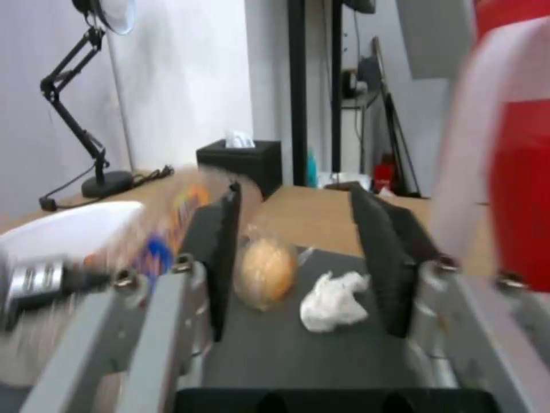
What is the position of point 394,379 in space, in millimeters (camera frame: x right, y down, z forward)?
(122, 136, 287)

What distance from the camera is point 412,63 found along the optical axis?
1.710 m

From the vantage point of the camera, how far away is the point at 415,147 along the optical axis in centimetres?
261.2

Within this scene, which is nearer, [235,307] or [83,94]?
[235,307]

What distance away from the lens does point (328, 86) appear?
1338 millimetres

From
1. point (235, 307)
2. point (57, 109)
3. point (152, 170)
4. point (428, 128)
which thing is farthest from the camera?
point (428, 128)

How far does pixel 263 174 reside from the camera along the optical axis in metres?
0.684

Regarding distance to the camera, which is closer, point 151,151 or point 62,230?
point 62,230

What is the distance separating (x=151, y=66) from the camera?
2.893 feet

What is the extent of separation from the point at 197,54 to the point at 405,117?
2290mm

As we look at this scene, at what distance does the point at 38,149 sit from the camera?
1.062 meters

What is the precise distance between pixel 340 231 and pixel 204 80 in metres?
0.525

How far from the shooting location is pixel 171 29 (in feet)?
2.672

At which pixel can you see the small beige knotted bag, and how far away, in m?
(266,271), 0.387 m

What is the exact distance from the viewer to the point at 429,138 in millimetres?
2543

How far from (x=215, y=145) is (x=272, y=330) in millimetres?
515

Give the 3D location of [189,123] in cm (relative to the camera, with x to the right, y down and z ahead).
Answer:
(-27.3, -19.1, 88.0)

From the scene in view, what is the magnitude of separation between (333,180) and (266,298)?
0.823 m
